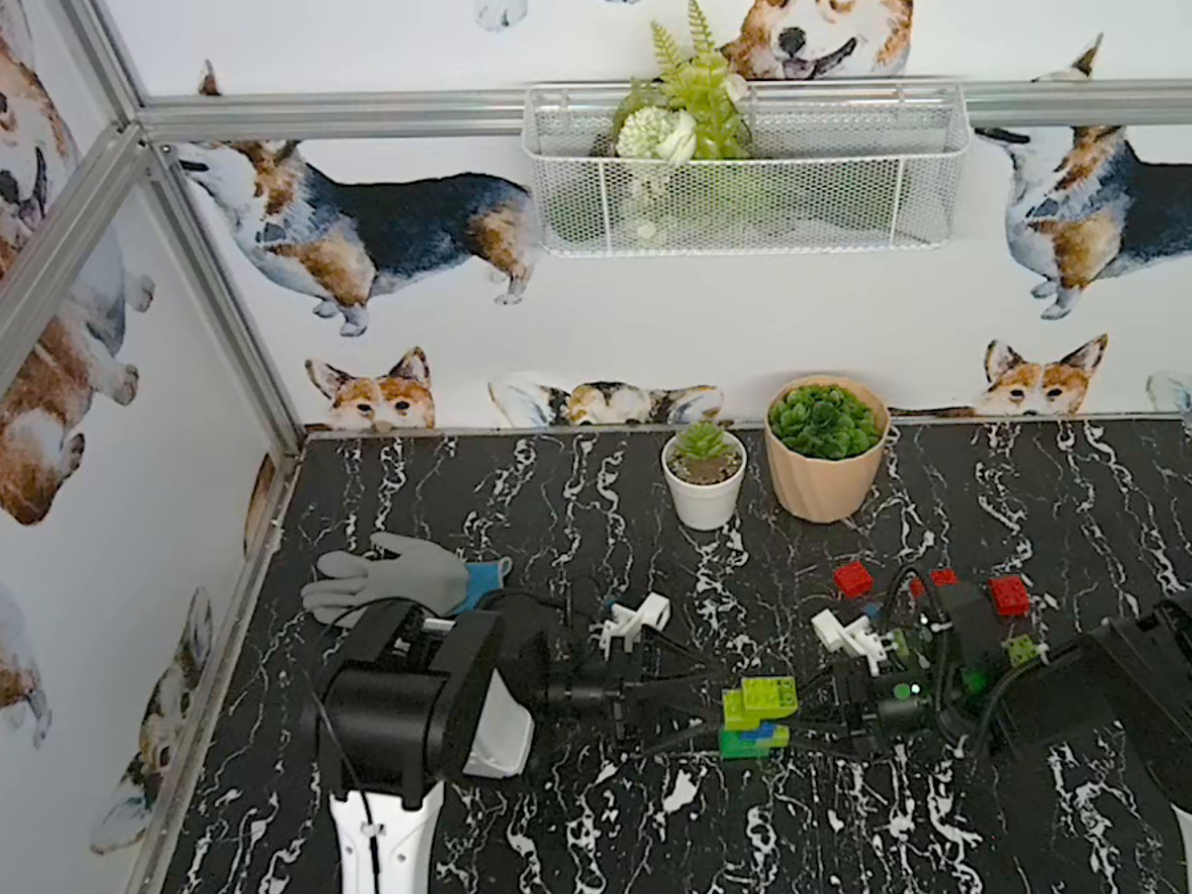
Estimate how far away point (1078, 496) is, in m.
1.17
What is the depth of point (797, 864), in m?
0.89
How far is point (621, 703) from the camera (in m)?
0.87
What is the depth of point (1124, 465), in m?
1.21
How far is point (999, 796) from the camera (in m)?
0.93
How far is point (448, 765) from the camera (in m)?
0.61
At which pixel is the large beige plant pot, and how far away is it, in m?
(825, 437), 1.071 m
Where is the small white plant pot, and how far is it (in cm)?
(706, 468), 109.9 cm
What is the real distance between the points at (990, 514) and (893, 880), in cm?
45.5
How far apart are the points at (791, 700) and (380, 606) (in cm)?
37.7
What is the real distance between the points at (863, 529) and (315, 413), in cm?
70.2
